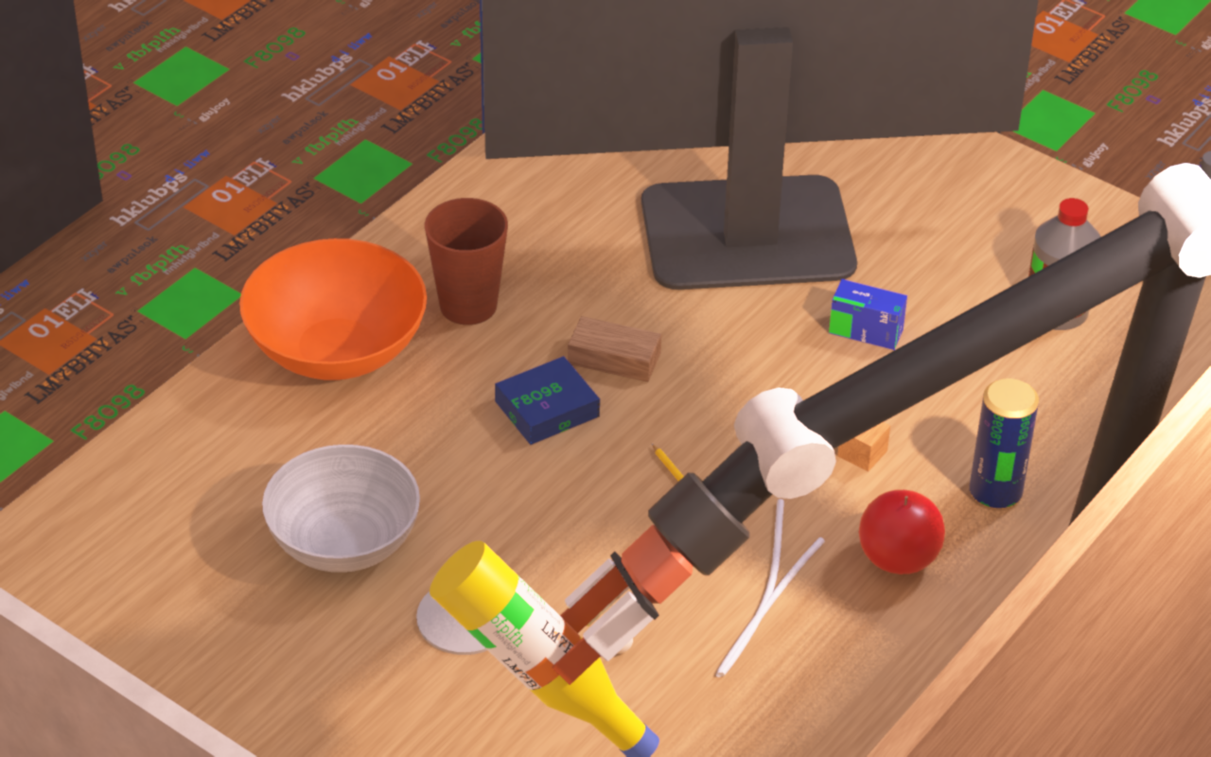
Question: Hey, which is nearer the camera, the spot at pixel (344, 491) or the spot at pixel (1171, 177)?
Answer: the spot at pixel (1171, 177)

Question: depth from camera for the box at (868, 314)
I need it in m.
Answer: 2.83 metres

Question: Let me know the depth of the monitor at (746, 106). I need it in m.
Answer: 2.82 metres

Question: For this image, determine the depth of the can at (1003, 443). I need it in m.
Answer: 2.62 metres

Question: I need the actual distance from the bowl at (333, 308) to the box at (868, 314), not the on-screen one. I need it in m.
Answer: 0.56 metres

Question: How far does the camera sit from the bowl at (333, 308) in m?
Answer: 2.87 metres

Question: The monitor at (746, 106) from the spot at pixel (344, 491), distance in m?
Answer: 0.58 metres

